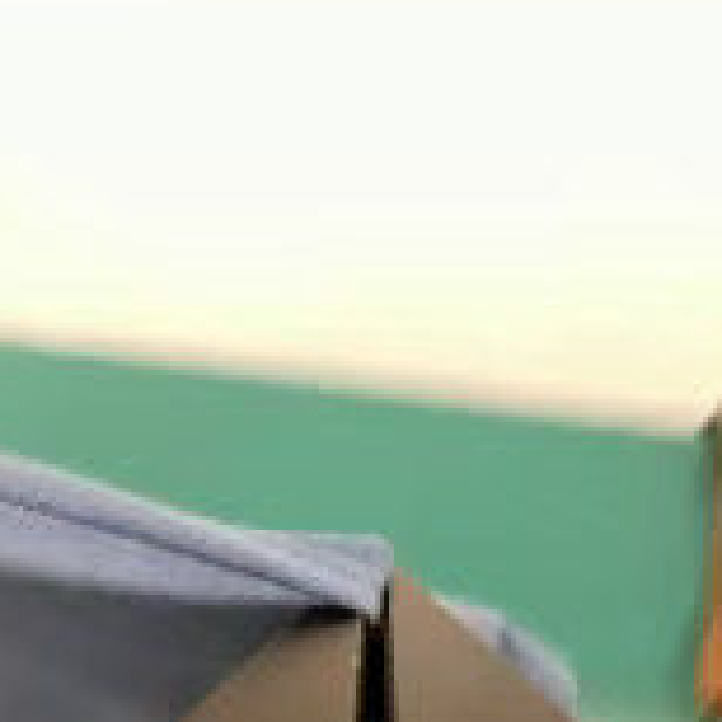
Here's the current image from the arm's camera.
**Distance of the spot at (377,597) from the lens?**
The z-distance from the camera to the spot at (377,597) is 15.2 cm.

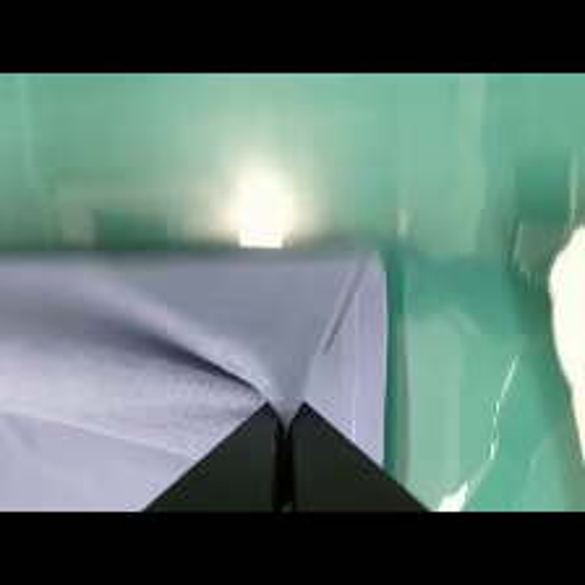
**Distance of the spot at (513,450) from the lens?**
The z-distance from the camera to the spot at (513,450) is 27.5 cm.

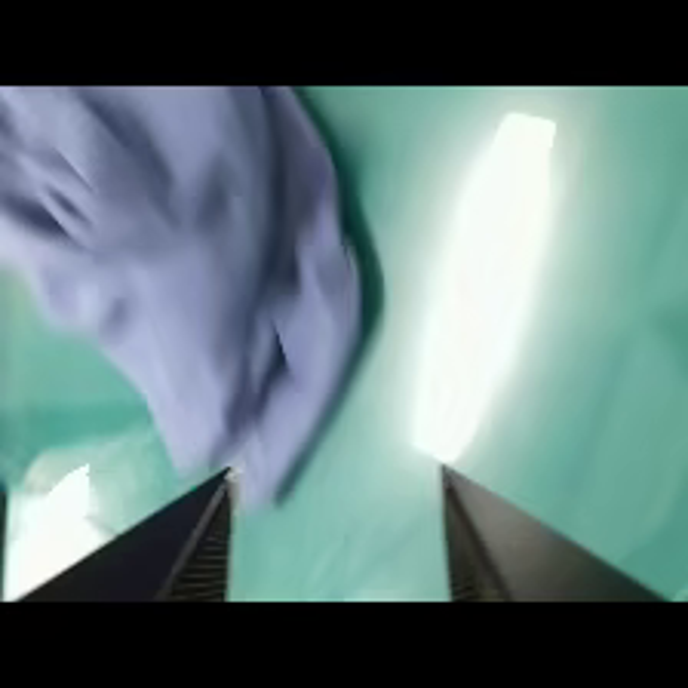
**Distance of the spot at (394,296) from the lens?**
The z-distance from the camera to the spot at (394,296) is 36.8 cm.

